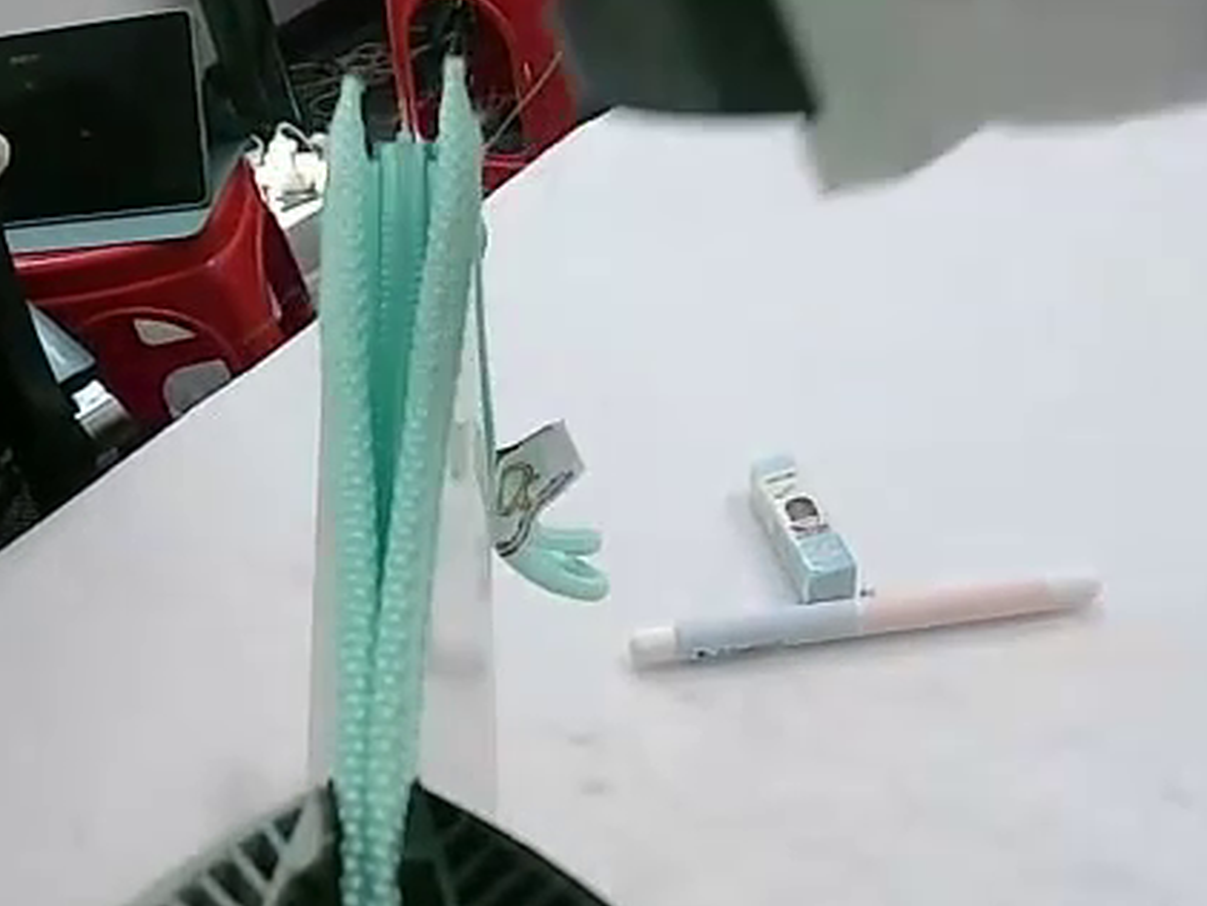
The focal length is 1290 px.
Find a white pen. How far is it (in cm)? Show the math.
Location: (807, 623)
Opposite edges: (631, 650), (1099, 585)
Apparent size = √((1099 − 631)² + (650 − 585)²) = 472 px
True size ≈ 14.7 cm
Depth = focal length × true size / apparent size = 1290 × 14.7 / 472 = 40.2 cm
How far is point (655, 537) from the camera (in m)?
0.465
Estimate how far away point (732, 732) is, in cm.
40.0
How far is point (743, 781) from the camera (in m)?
0.387
